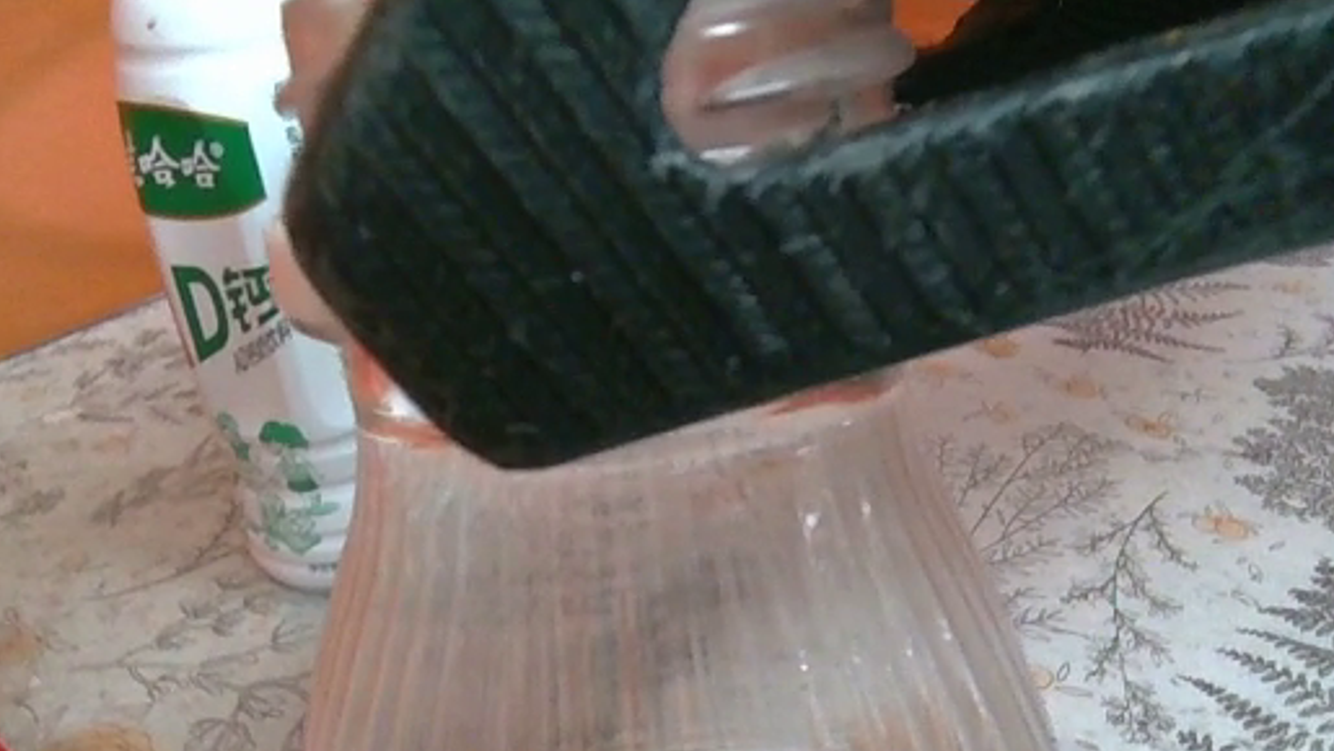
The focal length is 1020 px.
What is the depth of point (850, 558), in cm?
7.2
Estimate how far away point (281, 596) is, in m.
0.319
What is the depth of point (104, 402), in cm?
42.4
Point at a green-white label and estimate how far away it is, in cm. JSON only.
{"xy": [192, 167], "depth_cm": 24.0}
